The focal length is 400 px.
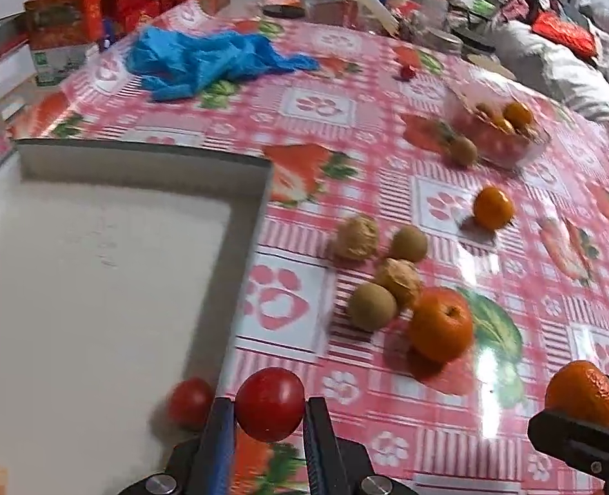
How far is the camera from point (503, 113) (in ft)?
1.268

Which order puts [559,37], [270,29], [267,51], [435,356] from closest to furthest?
[435,356], [267,51], [270,29], [559,37]

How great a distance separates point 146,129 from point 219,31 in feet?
1.005

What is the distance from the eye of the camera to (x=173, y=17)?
0.504 metres

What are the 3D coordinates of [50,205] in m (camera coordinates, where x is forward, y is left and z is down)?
(0.247, 0.182, -0.037)

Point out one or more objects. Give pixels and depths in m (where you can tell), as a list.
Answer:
- blue plastic bag [202,60]: 0.380 m
- white tray [48,280]: 0.205 m
- red tomato [270,403]: 0.107 m
- clear bowl [499,125]
- kiwi [463,151]: 0.346 m

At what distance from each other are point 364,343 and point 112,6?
1.998 metres

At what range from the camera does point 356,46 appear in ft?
1.809

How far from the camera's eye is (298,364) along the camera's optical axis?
0.652 feet

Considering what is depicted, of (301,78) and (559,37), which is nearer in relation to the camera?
(301,78)

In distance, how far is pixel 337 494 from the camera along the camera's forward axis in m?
0.072

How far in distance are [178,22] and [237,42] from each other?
0.180 m

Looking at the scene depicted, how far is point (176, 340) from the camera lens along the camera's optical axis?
0.194m

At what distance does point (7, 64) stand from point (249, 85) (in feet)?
5.278

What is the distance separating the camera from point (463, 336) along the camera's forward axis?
19.6 cm

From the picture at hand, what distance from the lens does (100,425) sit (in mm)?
156

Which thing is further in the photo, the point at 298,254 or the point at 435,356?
the point at 298,254

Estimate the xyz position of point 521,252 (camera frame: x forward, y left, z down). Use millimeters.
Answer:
(289, -175, -2)
